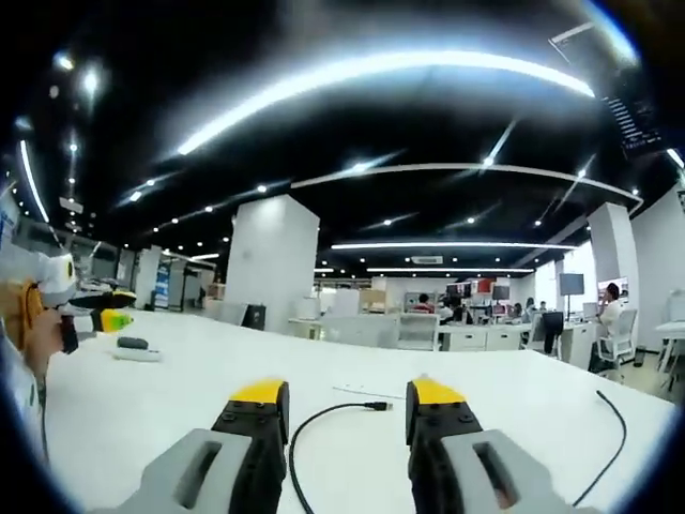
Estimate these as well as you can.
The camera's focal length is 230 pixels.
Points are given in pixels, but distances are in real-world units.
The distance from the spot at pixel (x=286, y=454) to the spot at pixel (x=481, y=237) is 572 centimetres.
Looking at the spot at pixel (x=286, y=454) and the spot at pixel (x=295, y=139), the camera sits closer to the spot at pixel (x=286, y=454).
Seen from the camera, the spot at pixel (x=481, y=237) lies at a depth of 473 centimetres.
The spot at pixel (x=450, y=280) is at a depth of 526 centimetres.
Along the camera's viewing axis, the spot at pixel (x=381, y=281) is 528 centimetres out.
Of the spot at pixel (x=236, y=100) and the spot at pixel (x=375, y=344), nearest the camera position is the spot at pixel (x=375, y=344).
